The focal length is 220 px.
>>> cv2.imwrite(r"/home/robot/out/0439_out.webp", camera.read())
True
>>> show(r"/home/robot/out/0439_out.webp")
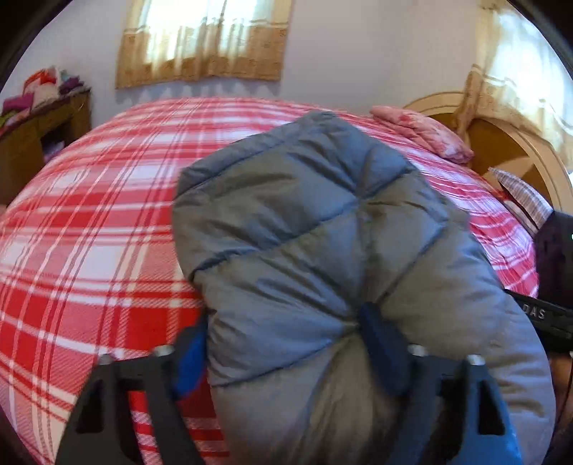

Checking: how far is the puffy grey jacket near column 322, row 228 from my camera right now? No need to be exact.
Close to 5 inches.
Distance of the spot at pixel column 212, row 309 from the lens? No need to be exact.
4 inches from the camera.
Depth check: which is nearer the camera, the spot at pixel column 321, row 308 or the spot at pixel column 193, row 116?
The spot at pixel column 321, row 308 is closest.
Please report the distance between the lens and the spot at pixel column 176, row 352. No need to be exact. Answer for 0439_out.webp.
Estimated at 3 inches.
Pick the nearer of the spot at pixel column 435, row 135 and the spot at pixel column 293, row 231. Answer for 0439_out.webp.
The spot at pixel column 293, row 231 is the nearer one.
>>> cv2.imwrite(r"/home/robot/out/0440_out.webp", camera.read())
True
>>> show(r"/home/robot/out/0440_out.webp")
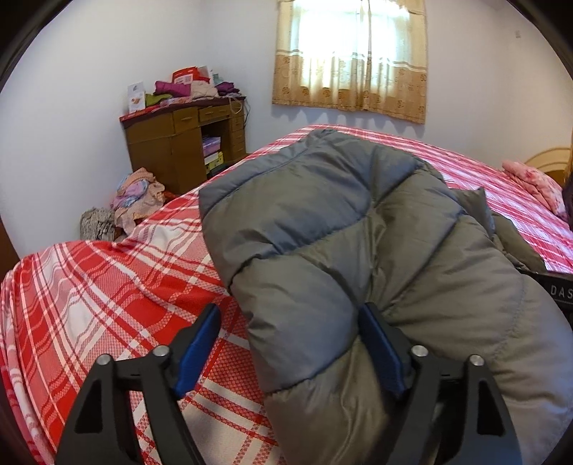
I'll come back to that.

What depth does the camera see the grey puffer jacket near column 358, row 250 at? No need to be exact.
Maybe 4 inches.
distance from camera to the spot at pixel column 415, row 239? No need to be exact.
Approximately 4 inches.
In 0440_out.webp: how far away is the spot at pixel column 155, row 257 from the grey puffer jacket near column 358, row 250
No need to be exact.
Somewhere around 9 inches.
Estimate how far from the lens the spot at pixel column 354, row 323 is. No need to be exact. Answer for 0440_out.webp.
4 inches, roughly.
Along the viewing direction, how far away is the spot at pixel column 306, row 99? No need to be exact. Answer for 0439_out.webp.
Looks like 70 inches.
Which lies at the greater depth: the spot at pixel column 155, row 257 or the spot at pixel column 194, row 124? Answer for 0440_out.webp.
The spot at pixel column 194, row 124.
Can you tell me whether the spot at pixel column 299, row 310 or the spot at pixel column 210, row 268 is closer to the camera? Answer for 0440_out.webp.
The spot at pixel column 299, row 310 is closer to the camera.
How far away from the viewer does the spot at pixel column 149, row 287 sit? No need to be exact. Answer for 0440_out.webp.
Its depth is about 7 inches.
